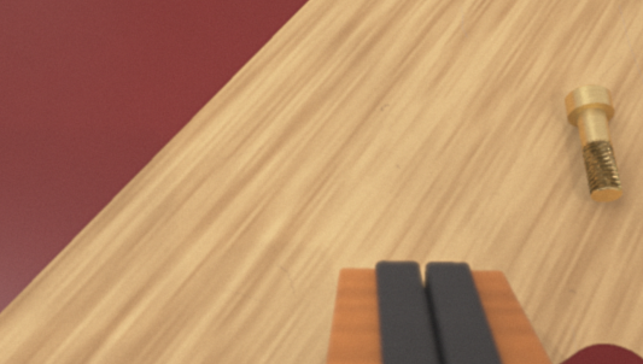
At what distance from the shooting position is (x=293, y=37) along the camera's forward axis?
0.628ft

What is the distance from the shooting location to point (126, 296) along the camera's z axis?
0.499 ft

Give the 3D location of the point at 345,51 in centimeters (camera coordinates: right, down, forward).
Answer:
(0.7, -4.0, 18.9)

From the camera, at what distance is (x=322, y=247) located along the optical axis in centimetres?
15.8

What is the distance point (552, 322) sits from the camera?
0.15 metres

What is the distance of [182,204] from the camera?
0.16m

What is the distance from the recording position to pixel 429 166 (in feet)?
0.56

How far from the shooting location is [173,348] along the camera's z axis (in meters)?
0.15

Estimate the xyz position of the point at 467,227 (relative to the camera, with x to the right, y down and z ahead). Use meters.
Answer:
(0.038, 0.012, 0.161)

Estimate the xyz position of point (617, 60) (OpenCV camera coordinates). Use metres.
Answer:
(0.091, -0.037, 0.188)

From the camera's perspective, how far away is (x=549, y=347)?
0.481 ft

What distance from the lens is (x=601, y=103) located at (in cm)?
16.6
